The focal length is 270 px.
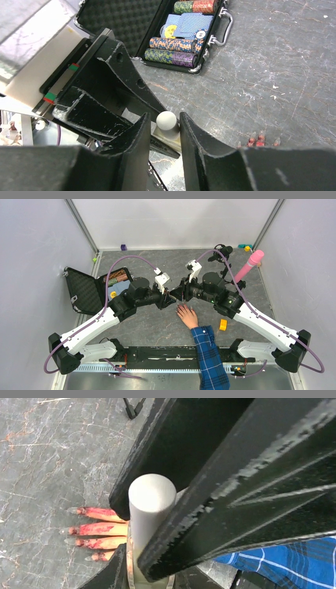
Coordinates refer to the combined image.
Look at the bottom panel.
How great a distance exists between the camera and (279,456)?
0.215ft

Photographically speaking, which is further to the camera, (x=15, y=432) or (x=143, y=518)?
(x=15, y=432)

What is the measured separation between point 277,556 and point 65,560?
0.30 m

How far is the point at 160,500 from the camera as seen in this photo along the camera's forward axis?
0.09 metres

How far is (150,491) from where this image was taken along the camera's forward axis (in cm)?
8.6

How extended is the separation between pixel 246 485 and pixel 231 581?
0.38 meters

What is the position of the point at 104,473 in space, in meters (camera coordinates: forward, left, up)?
(0.422, 0.100, 0.031)

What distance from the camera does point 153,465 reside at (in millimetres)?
96

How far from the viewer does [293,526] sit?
0.298ft

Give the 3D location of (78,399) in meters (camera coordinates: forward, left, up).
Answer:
(0.459, 0.149, 0.155)

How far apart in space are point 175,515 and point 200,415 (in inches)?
1.41

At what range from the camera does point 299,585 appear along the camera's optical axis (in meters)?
0.39

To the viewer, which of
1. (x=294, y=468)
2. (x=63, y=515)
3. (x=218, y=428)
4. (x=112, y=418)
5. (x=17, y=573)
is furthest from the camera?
(x=112, y=418)

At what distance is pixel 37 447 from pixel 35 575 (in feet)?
0.62

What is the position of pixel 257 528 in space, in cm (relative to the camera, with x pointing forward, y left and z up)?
(9.1, -3.0, -1.2)

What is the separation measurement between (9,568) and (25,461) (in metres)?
0.16

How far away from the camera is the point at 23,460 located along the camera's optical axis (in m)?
0.40

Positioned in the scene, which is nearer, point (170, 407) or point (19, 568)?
point (170, 407)

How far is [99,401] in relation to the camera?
0.47m

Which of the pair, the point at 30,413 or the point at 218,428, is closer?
the point at 218,428

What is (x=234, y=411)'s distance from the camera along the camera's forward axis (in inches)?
3.77

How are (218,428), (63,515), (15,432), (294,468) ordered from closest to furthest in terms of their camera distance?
(294,468) → (218,428) → (63,515) → (15,432)

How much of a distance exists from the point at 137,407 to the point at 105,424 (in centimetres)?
6.2
